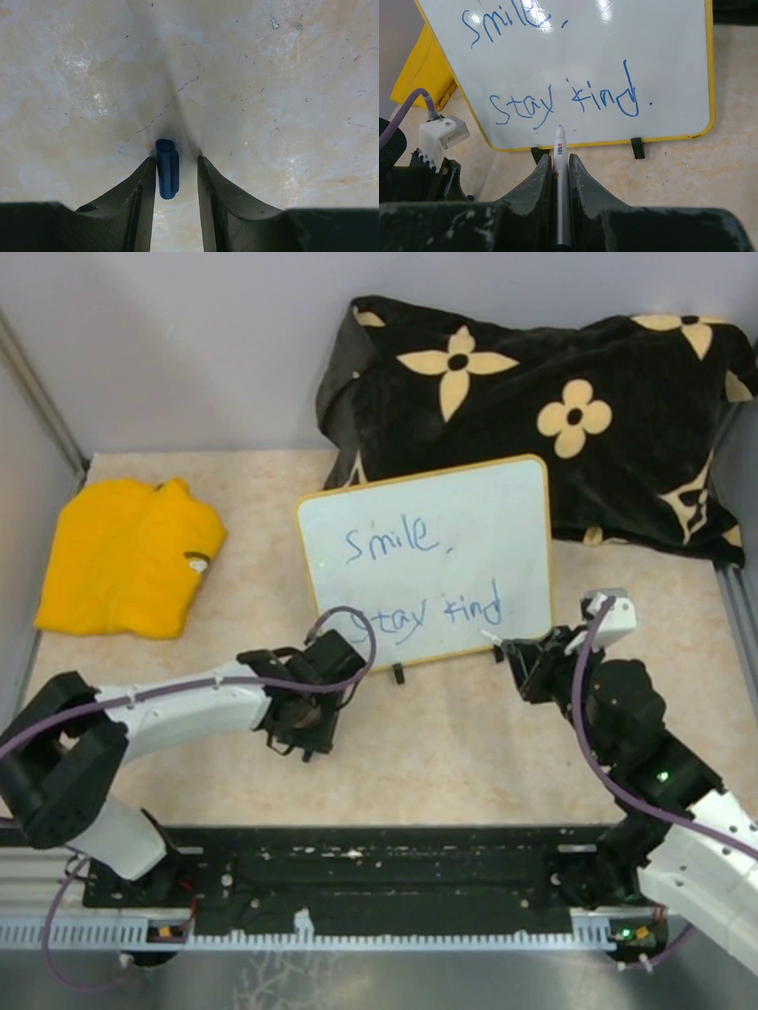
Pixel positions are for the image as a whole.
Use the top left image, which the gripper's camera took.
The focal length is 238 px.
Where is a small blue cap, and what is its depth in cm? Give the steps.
Pixel: (167, 170)
Edge pixels: (157, 169), (179, 167)
Span in the image = sqrt((179 - 157)^2 + (169 - 167)^2) = 22 px
True span: about 1.3 cm
Depth = focal length * true span / span in the image = 238 * 1.3 / 22 = 14.1 cm
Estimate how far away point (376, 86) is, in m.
0.124
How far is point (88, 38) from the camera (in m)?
0.114
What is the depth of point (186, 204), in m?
0.174
